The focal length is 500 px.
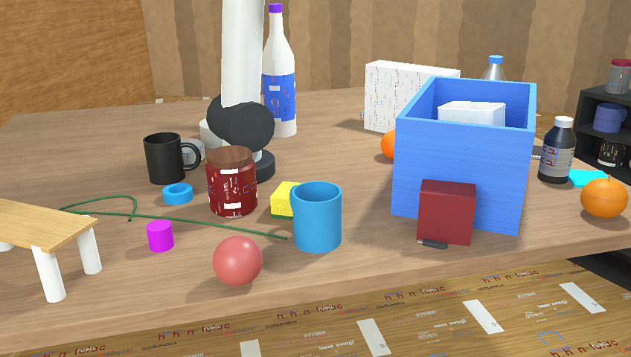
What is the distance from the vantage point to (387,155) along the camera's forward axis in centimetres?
105.2

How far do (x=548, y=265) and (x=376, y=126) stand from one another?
1.187 m

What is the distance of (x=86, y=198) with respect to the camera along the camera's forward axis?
919mm

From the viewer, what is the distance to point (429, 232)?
0.757 metres

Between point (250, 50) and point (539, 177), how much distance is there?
23.43 inches

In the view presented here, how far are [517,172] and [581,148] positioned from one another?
1.394 meters

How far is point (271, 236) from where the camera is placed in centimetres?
78.2

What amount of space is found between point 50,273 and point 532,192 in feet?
2.583

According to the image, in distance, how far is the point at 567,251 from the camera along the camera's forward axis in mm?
760

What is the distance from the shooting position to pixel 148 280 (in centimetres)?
68.4

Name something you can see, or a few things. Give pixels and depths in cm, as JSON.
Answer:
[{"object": "tray", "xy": [473, 115], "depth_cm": 84.0}, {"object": "cylinder", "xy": [160, 236], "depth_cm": 73.8}, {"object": "bottle", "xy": [279, 76], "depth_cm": 113.9}]

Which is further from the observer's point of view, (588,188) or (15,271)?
(588,188)

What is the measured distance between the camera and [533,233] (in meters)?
0.779

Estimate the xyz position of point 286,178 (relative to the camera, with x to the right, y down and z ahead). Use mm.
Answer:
(-57, -1, 986)

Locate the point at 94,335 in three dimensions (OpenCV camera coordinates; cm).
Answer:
(-27.4, 19.5, 62.1)

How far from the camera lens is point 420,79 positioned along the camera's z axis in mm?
1108

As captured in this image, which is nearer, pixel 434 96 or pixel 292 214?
pixel 292 214
